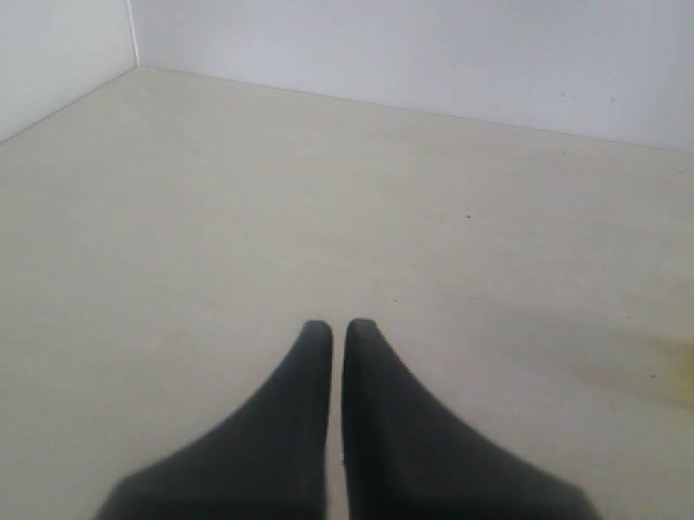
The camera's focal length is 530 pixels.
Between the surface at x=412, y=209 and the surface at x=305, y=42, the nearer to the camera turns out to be the surface at x=412, y=209.
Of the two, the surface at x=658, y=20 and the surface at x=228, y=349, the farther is the surface at x=658, y=20.
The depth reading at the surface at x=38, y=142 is 54 cm.
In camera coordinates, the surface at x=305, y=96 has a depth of 69 cm.
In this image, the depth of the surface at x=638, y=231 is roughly 49 cm.
